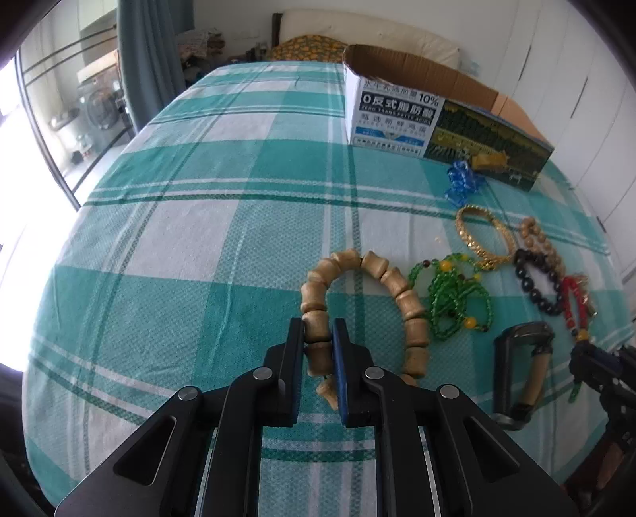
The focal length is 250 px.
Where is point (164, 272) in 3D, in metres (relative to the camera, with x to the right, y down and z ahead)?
(-0.103, 0.006, 0.145)

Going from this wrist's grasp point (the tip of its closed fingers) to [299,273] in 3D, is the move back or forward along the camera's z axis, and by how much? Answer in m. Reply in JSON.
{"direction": "forward", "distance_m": 0.022}

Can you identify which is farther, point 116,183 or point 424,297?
point 116,183

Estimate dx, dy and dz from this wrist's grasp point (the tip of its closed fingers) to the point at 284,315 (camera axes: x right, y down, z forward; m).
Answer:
(-0.018, -0.005, 0.007)

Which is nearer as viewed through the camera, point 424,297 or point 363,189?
point 424,297

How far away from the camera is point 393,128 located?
0.215 metres

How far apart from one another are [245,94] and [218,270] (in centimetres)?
33.7

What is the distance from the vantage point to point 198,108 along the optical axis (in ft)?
0.957

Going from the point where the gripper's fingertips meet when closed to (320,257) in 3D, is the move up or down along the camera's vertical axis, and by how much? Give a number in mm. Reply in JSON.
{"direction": "up", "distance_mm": 39}

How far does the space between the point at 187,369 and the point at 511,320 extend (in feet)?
0.737

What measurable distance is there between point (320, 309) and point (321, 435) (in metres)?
0.067

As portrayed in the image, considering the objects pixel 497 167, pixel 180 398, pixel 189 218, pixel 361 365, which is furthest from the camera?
pixel 497 167

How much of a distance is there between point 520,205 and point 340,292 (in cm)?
27.1

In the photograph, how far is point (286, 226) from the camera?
0.568 ft

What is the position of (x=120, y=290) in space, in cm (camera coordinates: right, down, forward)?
(-13.9, 1.9, 13.3)

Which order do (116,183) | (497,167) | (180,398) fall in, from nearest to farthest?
1. (180,398)
2. (116,183)
3. (497,167)

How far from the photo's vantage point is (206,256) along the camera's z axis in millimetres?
154

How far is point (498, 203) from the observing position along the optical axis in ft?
0.710

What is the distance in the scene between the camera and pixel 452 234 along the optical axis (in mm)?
183

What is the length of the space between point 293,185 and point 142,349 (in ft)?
0.549

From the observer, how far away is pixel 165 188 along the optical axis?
0.624 ft

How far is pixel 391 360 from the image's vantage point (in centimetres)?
12.6

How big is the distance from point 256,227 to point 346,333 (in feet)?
0.338

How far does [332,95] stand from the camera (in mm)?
329

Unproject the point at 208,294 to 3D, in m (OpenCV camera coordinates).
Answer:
(-0.066, 0.019, 0.140)

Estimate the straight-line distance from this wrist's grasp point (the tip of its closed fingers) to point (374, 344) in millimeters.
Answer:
35
